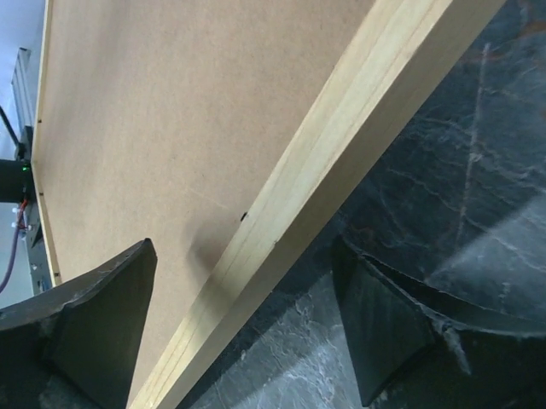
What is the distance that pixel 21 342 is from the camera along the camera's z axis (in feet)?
0.19

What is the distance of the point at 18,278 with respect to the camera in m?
0.55

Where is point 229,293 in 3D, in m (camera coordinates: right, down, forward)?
(-0.015, 0.031, 0.126)

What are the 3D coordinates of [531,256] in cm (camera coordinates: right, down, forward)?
(7.5, 1.5, 11.1)

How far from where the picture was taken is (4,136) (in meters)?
0.67

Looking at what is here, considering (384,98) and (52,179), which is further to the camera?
(52,179)

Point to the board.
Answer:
(187, 102)

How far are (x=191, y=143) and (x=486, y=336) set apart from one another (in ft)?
0.46

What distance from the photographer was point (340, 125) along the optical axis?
9.3 centimetres

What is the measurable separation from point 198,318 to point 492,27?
14.1 cm

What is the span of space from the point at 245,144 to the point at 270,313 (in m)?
0.09

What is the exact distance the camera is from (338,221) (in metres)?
0.16

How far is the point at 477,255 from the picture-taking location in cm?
12.1

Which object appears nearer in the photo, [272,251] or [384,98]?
[384,98]

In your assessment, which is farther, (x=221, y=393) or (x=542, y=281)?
(x=221, y=393)

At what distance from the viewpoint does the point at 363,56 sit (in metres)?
0.09

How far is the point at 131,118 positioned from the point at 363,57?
0.584 feet

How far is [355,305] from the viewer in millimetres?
120
